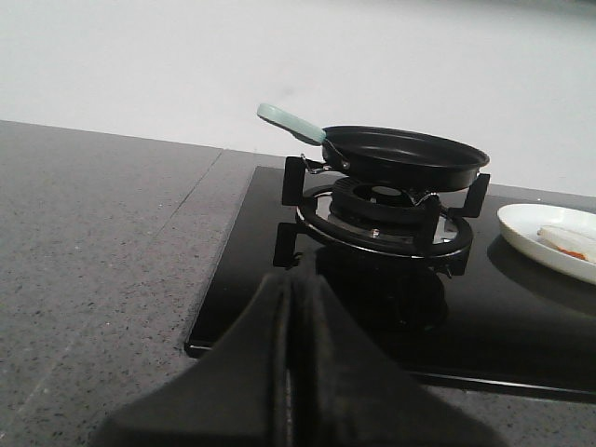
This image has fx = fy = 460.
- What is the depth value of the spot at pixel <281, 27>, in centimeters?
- 66.9 centimeters
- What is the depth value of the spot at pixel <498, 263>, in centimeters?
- 41.8 centimeters
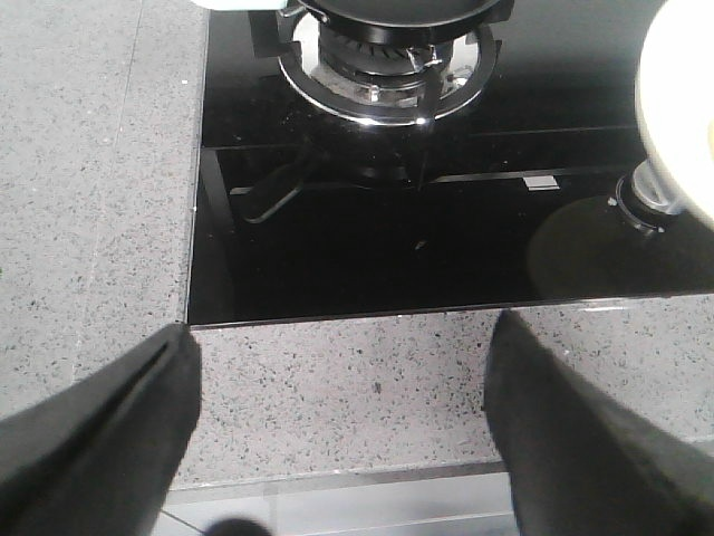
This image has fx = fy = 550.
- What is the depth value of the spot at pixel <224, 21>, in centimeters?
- 47.5 centimeters
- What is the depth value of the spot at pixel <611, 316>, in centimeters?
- 33.5 centimeters
